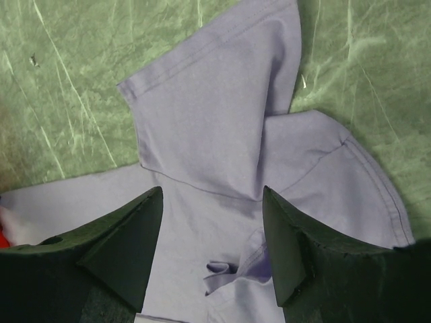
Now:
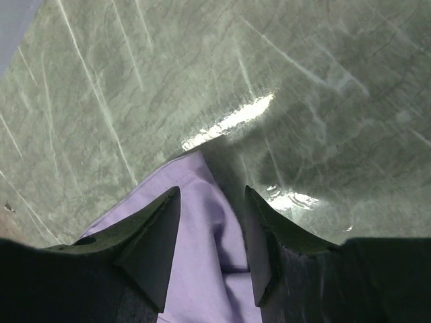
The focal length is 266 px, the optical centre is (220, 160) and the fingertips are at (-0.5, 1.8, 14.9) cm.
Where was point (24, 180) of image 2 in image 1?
[67, 26]
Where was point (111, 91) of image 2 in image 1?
out of view
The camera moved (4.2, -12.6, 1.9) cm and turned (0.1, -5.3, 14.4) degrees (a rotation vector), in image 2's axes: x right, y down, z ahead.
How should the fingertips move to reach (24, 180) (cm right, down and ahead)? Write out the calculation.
Same point in image 1: (67, 26)
Lens distortion: small
With the camera's turn undone = (67, 26) rotated by (-0.1, 5.3, -14.4) degrees = (72, 71)
Disparity in y = 71 - 180 = -109 px
Pixels from centre = 71 - 160 = -89 px
Depth = (focal length * move down - pixels from centre * move ahead) / disparity = (266 * (-12.6) - (-89) * 1.9) / (-109) = (-3351.6 - (-169.1)) / (-109) = -3182.5 / (-109) = 29.2 cm
Right of the camera ≈ -21.9 cm
Down from the camera ≈ 2.2 cm
From the fingertips = (right, down, depth) - fingertips = (-21.9, 2.2, 29.2) - (-0.5, 1.8, 14.9) = (-21.4, 0.4, 14.3) cm
Would the fingertips close on that exact spot? no
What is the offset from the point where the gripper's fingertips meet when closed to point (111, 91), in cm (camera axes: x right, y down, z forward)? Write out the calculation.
Same point in image 1: out of view, so can't triangulate
Depth by eye ≈ 17.9 cm
Right of the camera = (x - centre x) * depth / focal length = (111 - 220) * 17.9 / 266 = -7.3 cm
Down from the camera = (y - centre y) * depth / focal length = (91 - 160) * 17.9 / 266 = -4.6 cm
From the fingertips = (right, down, depth) - fingertips = (-7.3, -4.6, 17.9) - (-0.5, 1.8, 14.9) = (-6.8, -6.4, 3.0) cm
Would the fingertips close on that exact spot? no
